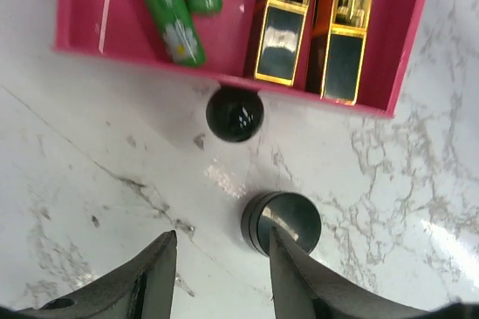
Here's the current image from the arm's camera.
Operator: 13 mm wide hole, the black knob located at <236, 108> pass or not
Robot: no
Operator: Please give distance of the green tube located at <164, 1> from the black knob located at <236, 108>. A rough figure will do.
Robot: 6 cm
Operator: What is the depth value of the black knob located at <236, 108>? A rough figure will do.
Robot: 17 cm
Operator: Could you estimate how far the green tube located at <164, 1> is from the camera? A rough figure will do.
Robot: 16 cm
